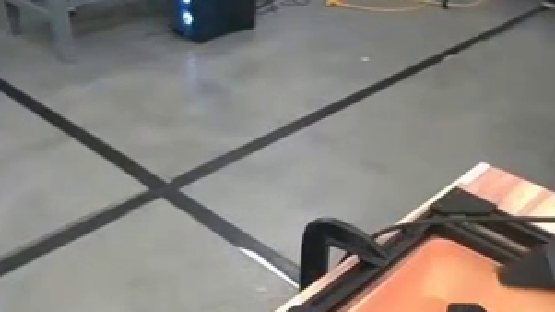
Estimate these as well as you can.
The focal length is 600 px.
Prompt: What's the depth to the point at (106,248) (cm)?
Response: 205.7

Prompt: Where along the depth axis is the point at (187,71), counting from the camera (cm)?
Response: 335.4

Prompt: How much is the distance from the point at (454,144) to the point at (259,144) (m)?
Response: 0.866

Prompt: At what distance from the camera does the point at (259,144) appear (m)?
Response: 2.660

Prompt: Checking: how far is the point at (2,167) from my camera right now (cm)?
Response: 252.5

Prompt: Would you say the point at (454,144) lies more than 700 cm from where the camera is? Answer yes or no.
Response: no

